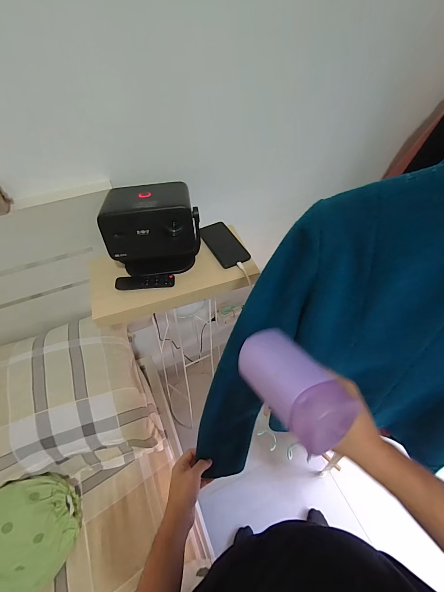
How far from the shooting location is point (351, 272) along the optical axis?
343 mm

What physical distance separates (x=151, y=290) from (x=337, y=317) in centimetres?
43.3

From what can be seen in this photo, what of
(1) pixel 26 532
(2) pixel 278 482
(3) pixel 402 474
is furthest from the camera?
(2) pixel 278 482

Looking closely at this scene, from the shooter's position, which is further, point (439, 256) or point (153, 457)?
point (153, 457)

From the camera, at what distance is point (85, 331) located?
84.7 centimetres

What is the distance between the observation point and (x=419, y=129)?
94.7 cm

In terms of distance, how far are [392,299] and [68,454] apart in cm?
79.4

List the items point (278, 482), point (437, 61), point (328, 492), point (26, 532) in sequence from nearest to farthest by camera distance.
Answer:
point (26, 532) < point (437, 61) < point (328, 492) < point (278, 482)

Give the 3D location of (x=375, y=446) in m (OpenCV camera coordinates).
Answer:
(0.190, 0.186, 0.352)

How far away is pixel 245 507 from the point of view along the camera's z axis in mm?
1544

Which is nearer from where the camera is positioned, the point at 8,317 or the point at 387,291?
the point at 387,291

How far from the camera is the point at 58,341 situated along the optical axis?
2.646ft

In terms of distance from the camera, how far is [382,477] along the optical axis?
1.120ft

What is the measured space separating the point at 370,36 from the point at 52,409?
5.059ft

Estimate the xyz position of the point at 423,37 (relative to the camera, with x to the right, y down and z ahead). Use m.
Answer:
(0.653, -0.836, 0.919)

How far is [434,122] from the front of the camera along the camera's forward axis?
841 millimetres

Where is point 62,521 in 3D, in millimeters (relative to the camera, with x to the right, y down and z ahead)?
(-377, 532, 670)

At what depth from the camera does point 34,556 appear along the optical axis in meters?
0.619

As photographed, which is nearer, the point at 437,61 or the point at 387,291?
the point at 387,291

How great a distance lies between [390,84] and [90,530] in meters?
1.682

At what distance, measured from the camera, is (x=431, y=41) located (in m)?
0.913

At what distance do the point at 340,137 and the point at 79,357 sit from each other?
111.7cm

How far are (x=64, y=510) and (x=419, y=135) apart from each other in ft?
4.884
